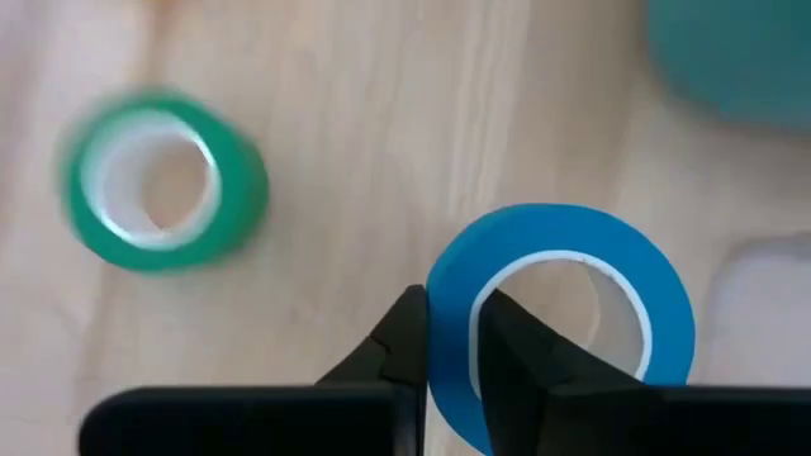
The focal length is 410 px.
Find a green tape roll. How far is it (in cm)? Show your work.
Pixel: (147, 119)
Endpoints: (166, 91), (166, 269)
Size in the image = 269 - 91 = 178 px
Physical size ≈ 5.9 cm
Depth = focal length * physical size / size in the image = 410 * 5.9 / 178 = 13.6 cm
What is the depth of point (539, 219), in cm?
9.9
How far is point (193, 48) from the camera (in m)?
0.16
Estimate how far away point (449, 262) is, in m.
0.10
